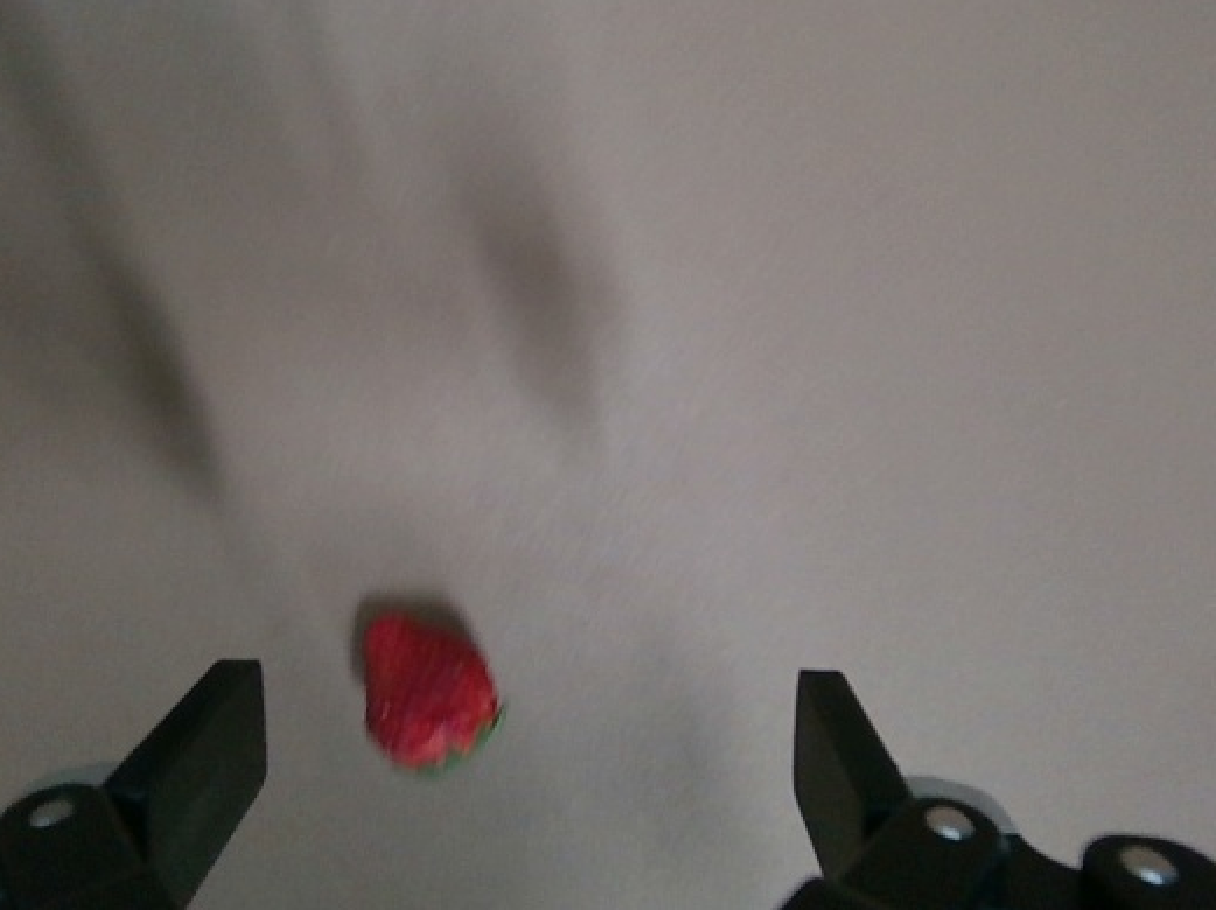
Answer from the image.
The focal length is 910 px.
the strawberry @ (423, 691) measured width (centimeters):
3.0
